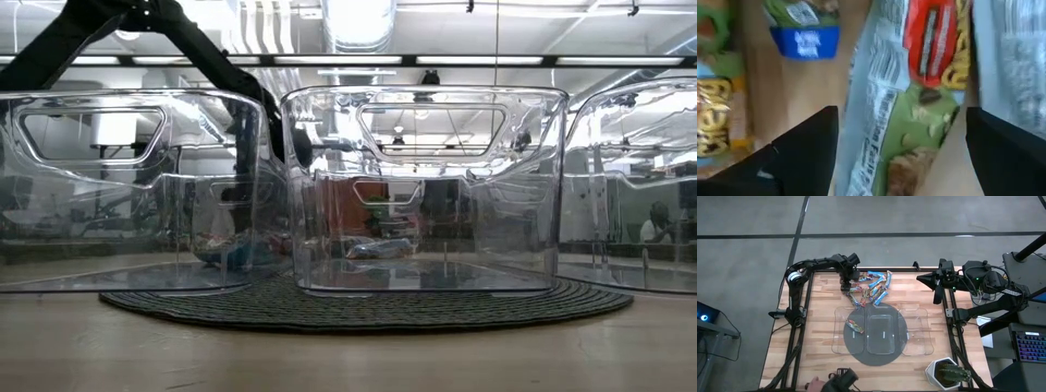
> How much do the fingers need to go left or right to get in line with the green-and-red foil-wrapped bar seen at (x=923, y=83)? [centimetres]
right: 0.5
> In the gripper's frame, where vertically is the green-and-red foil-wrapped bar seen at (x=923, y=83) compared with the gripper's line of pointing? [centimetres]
up: 1.9
